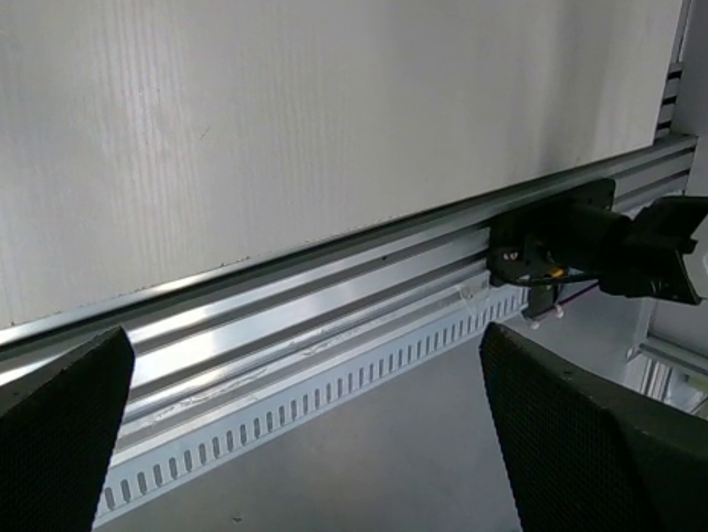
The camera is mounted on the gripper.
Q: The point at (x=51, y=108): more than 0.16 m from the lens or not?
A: Yep
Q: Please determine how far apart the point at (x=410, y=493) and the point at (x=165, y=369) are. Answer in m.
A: 0.339 m
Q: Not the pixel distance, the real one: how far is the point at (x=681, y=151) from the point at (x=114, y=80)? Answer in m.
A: 0.718 m
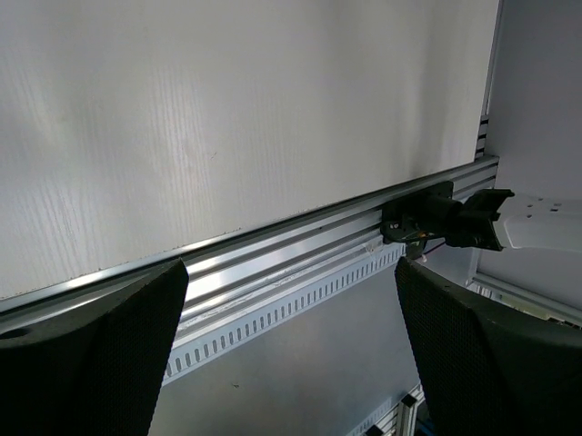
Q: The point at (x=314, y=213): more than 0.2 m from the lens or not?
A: Yep
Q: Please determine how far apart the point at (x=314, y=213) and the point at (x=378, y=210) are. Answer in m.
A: 0.133 m
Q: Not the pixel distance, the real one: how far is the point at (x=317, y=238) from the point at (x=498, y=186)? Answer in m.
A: 0.552 m
